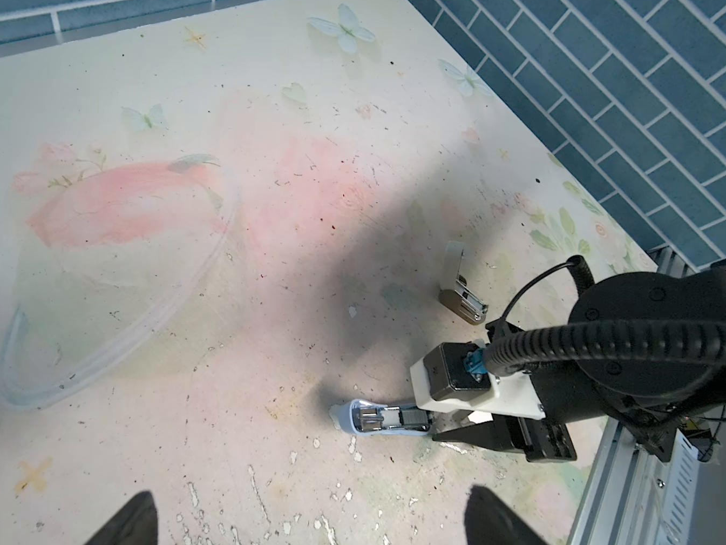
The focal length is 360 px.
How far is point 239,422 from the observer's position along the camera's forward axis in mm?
286

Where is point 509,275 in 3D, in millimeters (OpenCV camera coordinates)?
(191, 6, 523)

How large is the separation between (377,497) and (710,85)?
724 millimetres

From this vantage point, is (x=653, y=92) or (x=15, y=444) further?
(x=653, y=92)

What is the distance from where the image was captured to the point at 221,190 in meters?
0.371

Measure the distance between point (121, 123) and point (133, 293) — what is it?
0.179 meters

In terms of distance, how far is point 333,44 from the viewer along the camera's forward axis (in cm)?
57.1

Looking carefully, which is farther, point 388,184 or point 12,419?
point 388,184

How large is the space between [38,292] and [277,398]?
210mm

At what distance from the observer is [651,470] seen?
487 millimetres

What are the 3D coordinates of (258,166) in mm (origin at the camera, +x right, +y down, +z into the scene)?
(-121, -111, 407)

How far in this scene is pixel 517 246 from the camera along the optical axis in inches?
21.96

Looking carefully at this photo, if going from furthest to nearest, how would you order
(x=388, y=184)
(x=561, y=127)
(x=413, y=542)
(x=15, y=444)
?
(x=561, y=127), (x=388, y=184), (x=413, y=542), (x=15, y=444)

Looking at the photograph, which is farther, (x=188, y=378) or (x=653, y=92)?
(x=653, y=92)

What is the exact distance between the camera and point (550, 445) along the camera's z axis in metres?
0.280

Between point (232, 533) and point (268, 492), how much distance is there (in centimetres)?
3.6

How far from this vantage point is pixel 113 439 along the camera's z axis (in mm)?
239

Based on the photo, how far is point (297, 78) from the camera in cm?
50.1

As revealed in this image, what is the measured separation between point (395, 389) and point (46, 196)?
363 mm

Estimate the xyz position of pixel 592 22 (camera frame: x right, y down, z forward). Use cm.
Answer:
(35.8, -36.9, 66.5)

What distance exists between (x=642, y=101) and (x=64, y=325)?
85.3 cm

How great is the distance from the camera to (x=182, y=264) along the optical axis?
12.53 inches

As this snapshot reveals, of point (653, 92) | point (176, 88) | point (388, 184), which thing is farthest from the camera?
point (653, 92)
